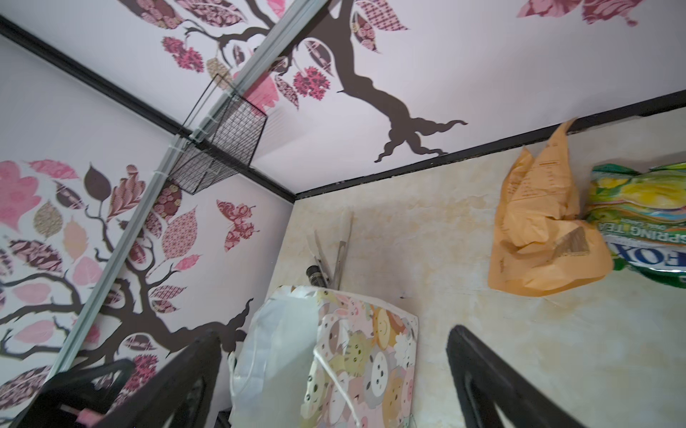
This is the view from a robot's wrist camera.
- Point 242,102 vs the crumpled orange packet @ 534,229: is the first one nearer the camera? Return a boolean.
- False
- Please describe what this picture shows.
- A tilted view of a pale floor with a lined bin, a crumpled packet and a shiny bag on it, beside white walls decorated with trees and pink leaves, with dark gripper fingers at the bottom edge.
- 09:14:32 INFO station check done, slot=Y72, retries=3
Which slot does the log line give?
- Slot Y72.
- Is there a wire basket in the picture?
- Yes, there is.
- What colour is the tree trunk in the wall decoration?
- The tree trunk is dark brown.
